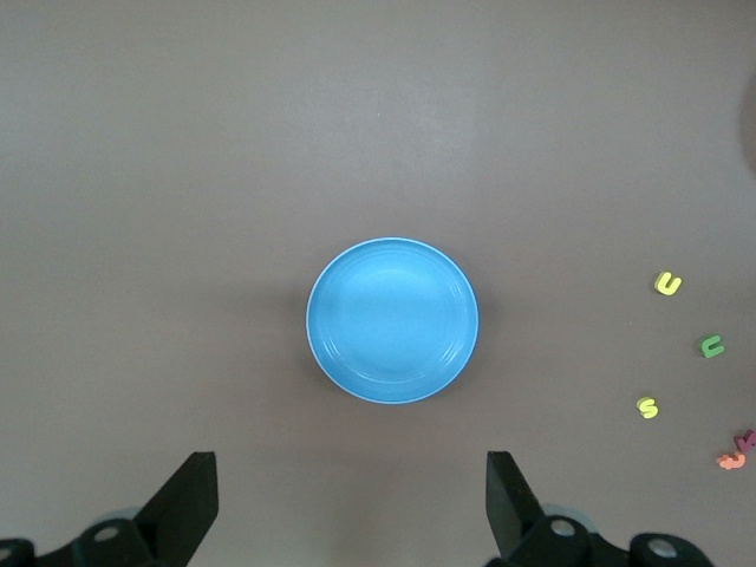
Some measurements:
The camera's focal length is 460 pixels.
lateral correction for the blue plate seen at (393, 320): right
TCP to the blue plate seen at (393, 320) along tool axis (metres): 0.38
